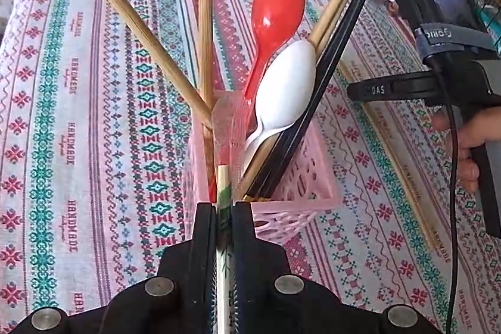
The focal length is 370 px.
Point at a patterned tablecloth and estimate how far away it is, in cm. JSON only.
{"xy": [93, 100], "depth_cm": 31.6}
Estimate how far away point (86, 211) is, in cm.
25.7
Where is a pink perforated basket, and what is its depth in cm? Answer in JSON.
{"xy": [295, 189], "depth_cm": 22.9}
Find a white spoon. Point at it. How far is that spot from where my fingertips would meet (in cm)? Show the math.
Where the fingertips would meet: pixel (224, 215), depth ~ 13.1 cm
White spoon: pixel (283, 91), depth ~ 19.5 cm
Ahead = object depth - fingertip depth = 19.5 - 13.1 = 6.4 cm
Right of the fingertips ~ 3.2 cm
Down from the fingertips ~ -5.0 cm
Straight-line distance = sqrt(ahead**2 + right**2 + down**2) = sqrt(6.4**2 + 3.2**2 + (-5.0)**2) = 8.7 cm
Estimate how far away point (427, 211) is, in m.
0.314
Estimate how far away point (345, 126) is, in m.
0.359
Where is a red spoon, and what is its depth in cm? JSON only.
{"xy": [276, 13], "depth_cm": 18.0}
